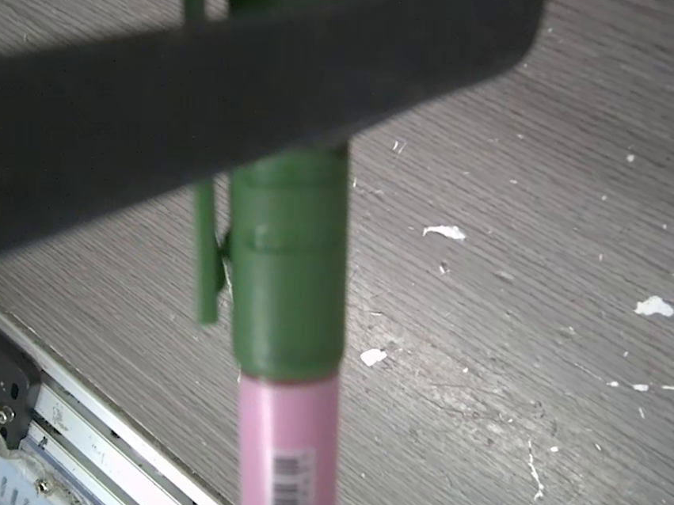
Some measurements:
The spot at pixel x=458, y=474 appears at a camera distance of 9 inches.
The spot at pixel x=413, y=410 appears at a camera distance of 9 inches.
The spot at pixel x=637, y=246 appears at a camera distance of 8 inches.
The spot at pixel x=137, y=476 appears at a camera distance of 12 inches.
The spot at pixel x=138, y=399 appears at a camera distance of 11 inches.
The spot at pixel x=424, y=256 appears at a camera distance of 9 inches.
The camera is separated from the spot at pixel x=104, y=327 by 11 inches.
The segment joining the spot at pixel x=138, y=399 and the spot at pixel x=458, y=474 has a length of 7 inches.
